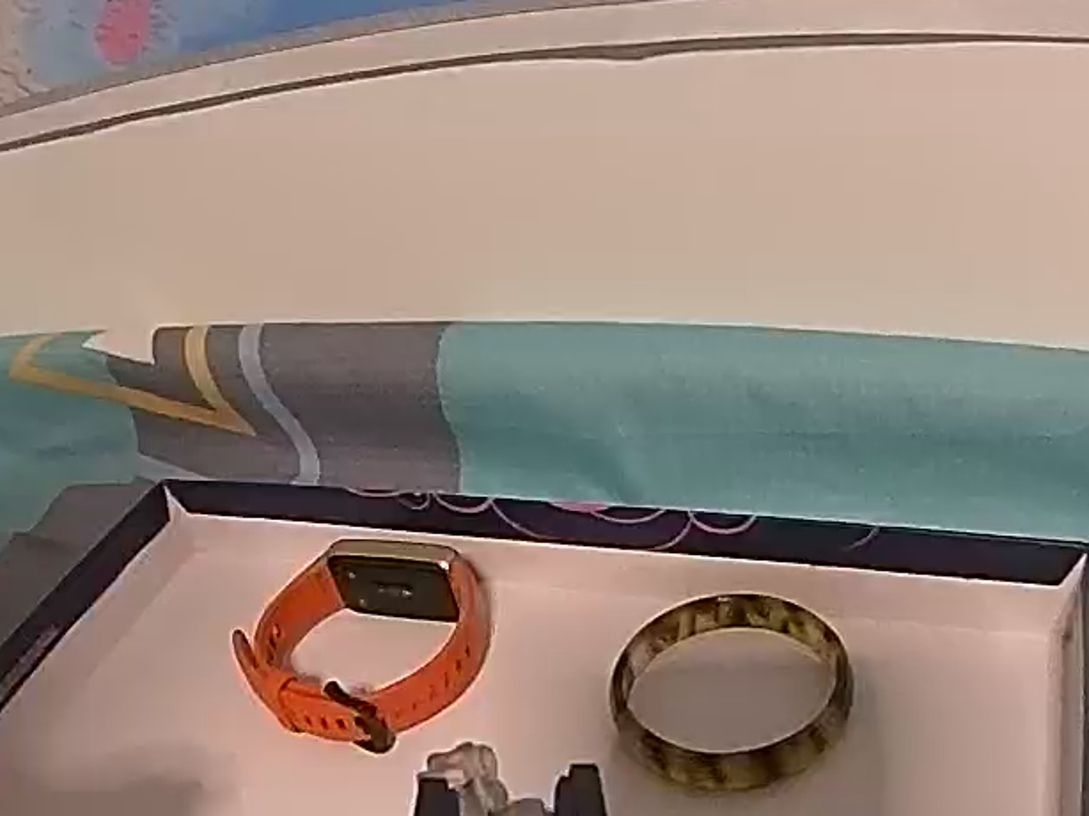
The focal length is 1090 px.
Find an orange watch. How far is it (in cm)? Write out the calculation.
Position in the image: (359, 575)
Endpoints: (280, 721), (467, 560)
Apparent size = √((467 − 280)² + (721 − 560)²) = 247 px
True size ≈ 6.8 cm
Distance from the camera = focal length × true size / apparent size = 1090 × 6.8 / 247 = 30.0 cm
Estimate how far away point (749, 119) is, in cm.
30.3
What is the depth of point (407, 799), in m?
0.27
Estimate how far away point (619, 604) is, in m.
0.31
